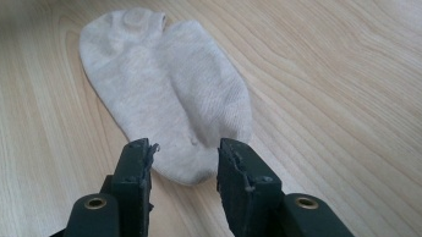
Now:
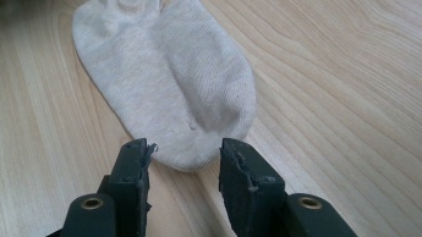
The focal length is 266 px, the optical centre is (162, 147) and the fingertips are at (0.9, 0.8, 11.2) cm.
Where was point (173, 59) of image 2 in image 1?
[175, 78]
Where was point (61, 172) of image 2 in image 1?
[70, 185]
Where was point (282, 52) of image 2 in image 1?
[277, 70]
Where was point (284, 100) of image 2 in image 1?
[279, 117]
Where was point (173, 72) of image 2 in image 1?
[175, 90]
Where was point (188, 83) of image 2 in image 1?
[190, 101]
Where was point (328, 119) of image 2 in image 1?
[320, 135]
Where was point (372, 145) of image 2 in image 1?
[361, 161]
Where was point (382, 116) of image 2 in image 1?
[370, 133]
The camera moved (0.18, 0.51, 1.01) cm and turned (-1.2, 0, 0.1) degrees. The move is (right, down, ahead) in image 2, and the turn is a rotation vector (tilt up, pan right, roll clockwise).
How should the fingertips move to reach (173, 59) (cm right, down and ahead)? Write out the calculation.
Match in image 1: (175, 78)
Lens distortion: small
With the camera's turn undone = (175, 78) rotated by (1.2, 0, -0.1) degrees = (175, 72)
Disparity in y = 72 - 59 = 13 px
Pixels from centre = 72 - 147 = -75 px
Depth = (focal length * move down - pixels from centre * move ahead) / disparity = (266 * 0.51 - (-75) * 1.01) / 13 = (135.66 - (-75.75)) / 13 = 211.41 / 13 = 16.3 cm
Right of the camera = (x - centre x) * depth / focal length = (173 - 162) * 16.3 / 266 = 0.7 cm
Down from the camera = (y - centre y) * depth / focal length = (59 - 147) * 16.3 / 266 = -5.4 cm
Offset = (right, down, depth) - fingertips = (0.7, -5.4, 16.3) - (0.9, 0.8, 11.2) = (-0.2, -6.2, 5.1) cm
If I closed now, would that point be between the fingertips? no
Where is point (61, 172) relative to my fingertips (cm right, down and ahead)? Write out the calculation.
Match in image 1: (70, 185)
Lens distortion: small
With the camera's turn undone = (70, 185) rotated by (1.2, 0, -0.1) degrees = (70, 179)
Disparity in x = 70 - 61 = 9 px, too small to triangulate
Depth: about 15.4 cm
Right of the camera = (x - centre x) * depth / focal length = (61 - 162) * 15.4 / 266 = -5.8 cm
Down from the camera = (y - centre y) * depth / focal length = (172 - 147) * 15.4 / 266 = 1.4 cm
Offset = (right, down, depth) - fingertips = (-5.8, 1.4, 15.4) - (0.9, 0.8, 11.2) = (-6.7, 0.6, 4.2) cm
If I closed now, would that point be between the fingertips? no
